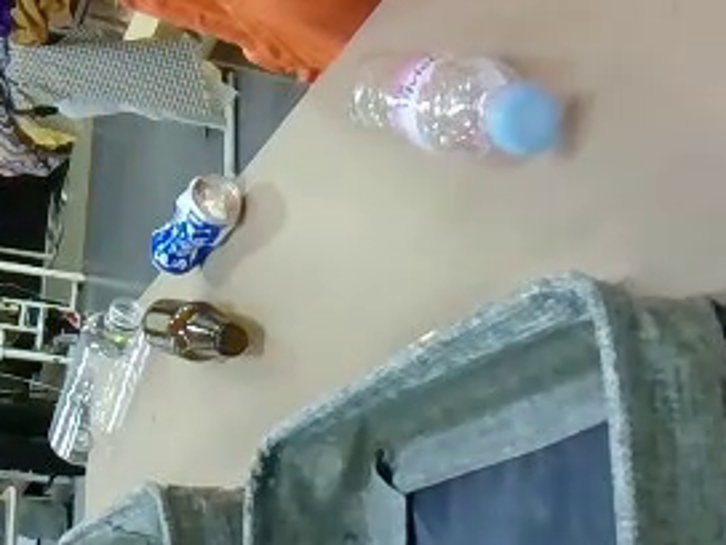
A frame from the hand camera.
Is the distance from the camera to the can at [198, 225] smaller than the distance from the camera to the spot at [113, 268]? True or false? True
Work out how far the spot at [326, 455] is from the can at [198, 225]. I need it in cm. I get 39.3 centimetres.
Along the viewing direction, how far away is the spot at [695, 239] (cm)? Roughly 37.5 centimetres.
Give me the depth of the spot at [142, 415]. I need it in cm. It's roughly 103.8 centimetres from the lens.
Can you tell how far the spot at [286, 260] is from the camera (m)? That's 0.747 metres.
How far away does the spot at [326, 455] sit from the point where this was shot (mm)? 523 millimetres, roughly.
